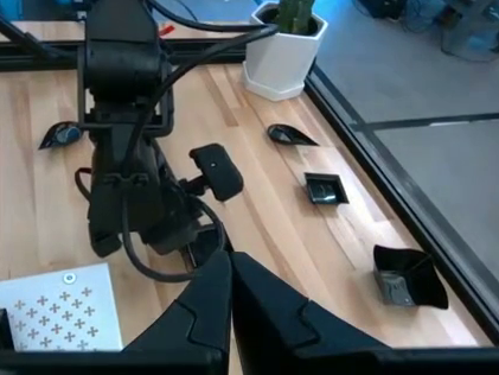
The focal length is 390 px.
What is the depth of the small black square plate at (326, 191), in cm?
63.9
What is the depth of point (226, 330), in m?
0.06
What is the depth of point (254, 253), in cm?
53.0
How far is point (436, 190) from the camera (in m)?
2.05
